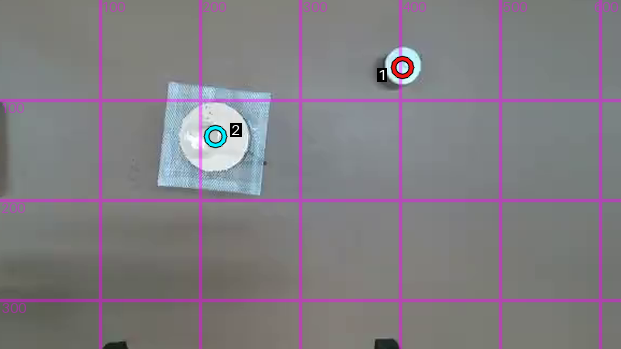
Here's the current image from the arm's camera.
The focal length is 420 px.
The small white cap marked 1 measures 5 cm across.
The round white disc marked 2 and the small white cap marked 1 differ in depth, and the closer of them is the round white disc.
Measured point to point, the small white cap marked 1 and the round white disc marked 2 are 29 cm apart.
